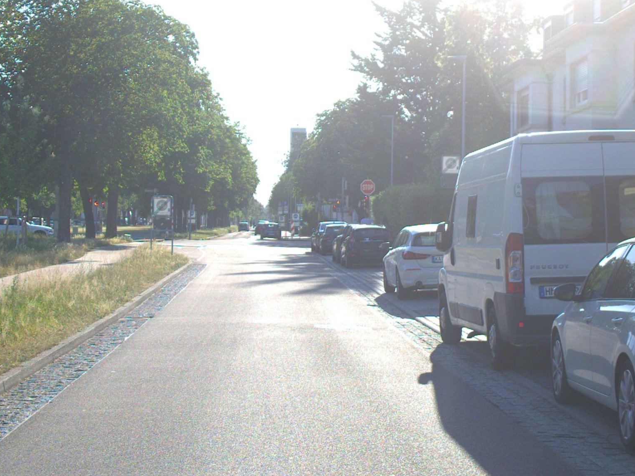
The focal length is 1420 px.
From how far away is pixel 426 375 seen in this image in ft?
46.8

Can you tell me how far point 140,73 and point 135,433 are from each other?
46986 millimetres

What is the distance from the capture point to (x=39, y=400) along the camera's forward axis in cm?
1174

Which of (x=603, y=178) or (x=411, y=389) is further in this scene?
(x=603, y=178)

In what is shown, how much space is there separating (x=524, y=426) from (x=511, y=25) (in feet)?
191

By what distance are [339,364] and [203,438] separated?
546 cm

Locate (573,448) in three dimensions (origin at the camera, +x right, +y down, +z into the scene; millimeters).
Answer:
(1736, 1422, 9700)

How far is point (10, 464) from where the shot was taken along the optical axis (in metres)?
8.56

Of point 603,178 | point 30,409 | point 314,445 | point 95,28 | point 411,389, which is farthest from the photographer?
point 95,28

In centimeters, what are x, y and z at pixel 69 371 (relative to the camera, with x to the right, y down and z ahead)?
(-251, 134, 1432)

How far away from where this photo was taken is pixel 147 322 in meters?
21.6

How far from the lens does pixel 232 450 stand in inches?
359

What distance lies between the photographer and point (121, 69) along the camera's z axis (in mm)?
54588

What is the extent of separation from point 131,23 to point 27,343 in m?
40.4

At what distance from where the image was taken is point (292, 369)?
14159 millimetres

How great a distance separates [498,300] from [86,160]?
4392cm

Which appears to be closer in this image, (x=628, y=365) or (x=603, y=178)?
(x=628, y=365)

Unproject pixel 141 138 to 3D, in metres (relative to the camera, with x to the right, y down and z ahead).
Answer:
(-7.44, -4.18, 60.08)

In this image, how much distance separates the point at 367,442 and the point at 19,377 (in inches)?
179

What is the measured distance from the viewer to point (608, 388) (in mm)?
10687

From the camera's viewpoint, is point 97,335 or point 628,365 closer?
point 628,365

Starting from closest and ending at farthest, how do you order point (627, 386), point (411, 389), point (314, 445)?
point (314, 445) < point (627, 386) < point (411, 389)

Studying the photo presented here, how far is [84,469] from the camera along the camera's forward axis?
337 inches
